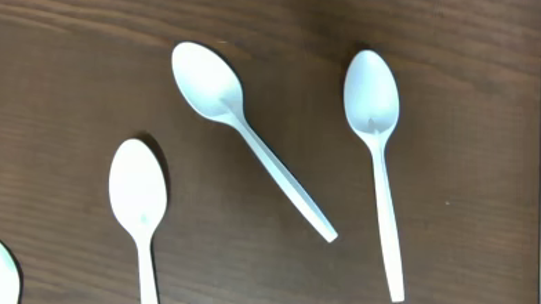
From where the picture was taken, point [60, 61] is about thirty-three centimetres away.
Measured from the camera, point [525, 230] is thirty centimetres away.
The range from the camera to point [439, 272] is thirty centimetres.
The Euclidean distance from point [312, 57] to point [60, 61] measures eighteen centimetres.
